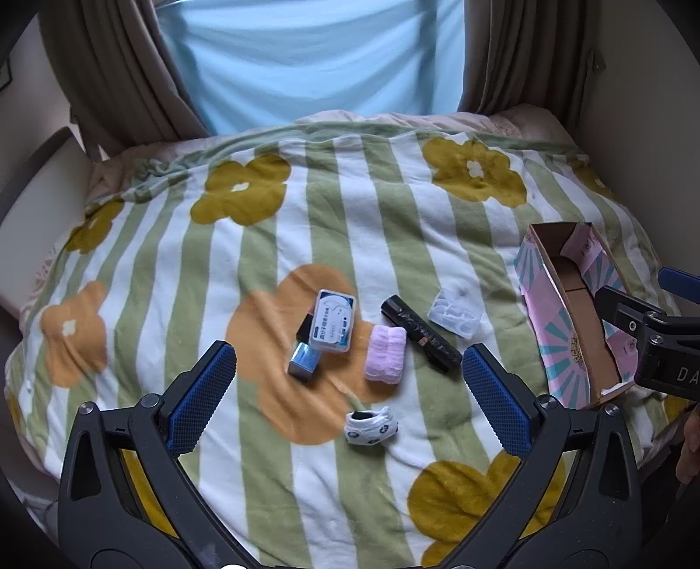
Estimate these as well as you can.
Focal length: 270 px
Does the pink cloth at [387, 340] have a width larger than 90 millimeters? no
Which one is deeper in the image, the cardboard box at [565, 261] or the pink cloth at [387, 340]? cardboard box
